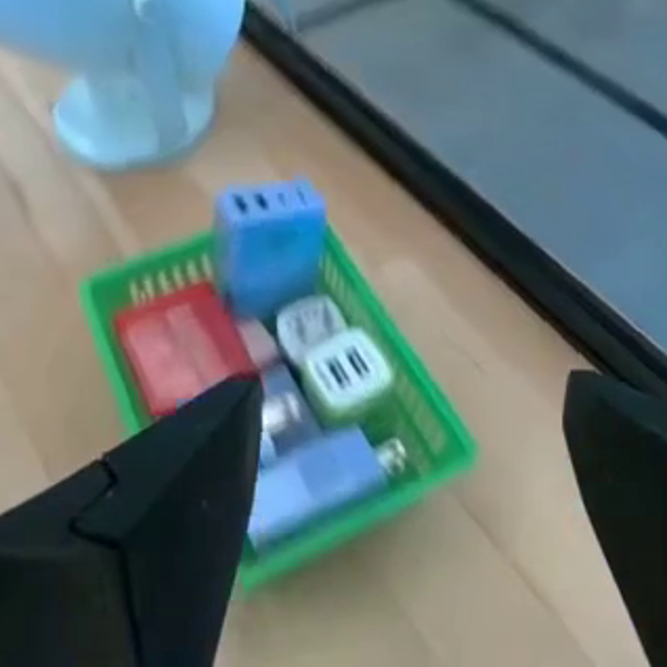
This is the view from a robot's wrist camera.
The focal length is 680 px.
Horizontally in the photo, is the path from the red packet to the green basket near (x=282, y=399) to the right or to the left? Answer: Right.
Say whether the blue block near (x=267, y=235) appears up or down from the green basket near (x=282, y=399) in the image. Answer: Up.
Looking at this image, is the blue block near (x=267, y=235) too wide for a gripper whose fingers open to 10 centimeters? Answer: No.
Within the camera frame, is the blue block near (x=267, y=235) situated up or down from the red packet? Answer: Up.
